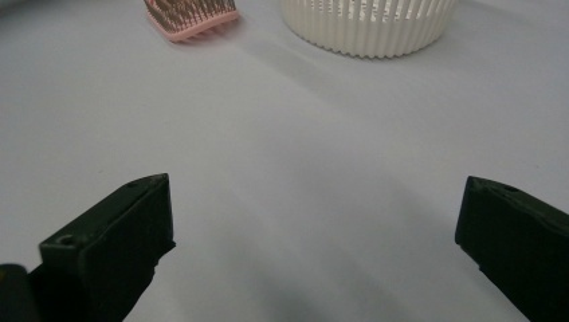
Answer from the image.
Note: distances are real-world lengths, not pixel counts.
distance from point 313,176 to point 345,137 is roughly 3.5 cm
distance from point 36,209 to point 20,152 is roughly 5.9 cm
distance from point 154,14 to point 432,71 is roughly 24.9 cm
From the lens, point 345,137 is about 18.0 cm away.
